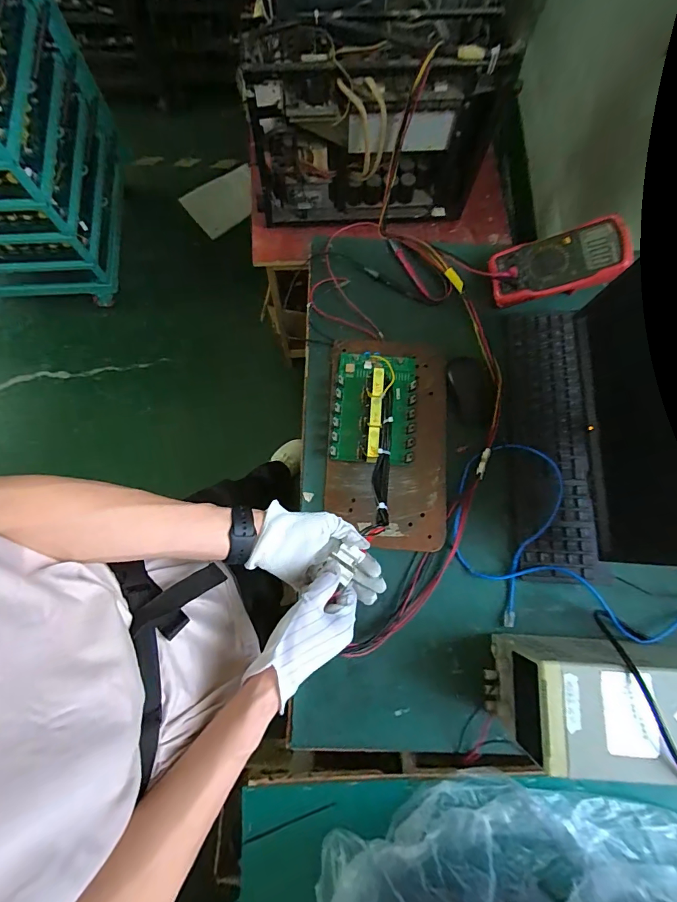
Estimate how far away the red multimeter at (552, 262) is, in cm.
66.4
